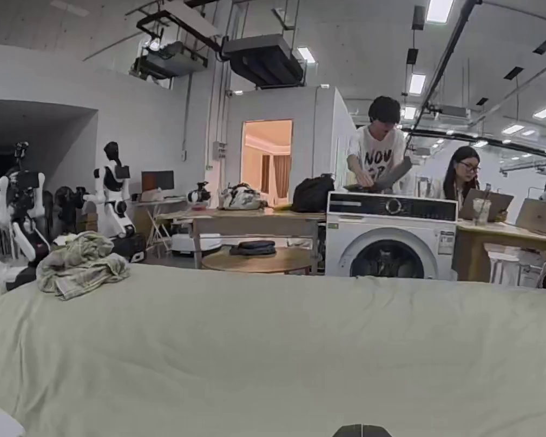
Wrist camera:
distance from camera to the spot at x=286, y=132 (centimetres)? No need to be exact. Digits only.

664

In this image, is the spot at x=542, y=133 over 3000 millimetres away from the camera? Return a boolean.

true

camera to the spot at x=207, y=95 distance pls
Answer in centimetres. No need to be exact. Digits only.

613

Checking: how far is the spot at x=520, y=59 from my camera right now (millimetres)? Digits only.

5668

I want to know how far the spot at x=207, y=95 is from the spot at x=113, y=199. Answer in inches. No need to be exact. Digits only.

131

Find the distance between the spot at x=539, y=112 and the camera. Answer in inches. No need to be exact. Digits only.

211

